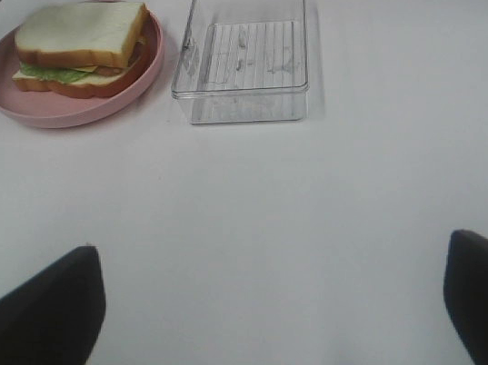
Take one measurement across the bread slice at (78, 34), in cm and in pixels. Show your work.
True size ≈ 13.8 cm
Endpoints: (15, 34), (138, 34)
Size in the image = 138 - 15 = 123 px
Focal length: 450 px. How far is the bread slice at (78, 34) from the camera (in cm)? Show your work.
Distance from the camera = focal length · true size / size in the image = 450 · 13.8 / 123 = 50.5 cm
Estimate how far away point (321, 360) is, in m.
0.31
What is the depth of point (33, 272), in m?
0.38
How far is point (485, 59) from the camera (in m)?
0.49
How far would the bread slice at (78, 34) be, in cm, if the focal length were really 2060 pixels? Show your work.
Distance from the camera = focal length · true size / size in the image = 2060 · 13.8 / 123 = 231.1 cm
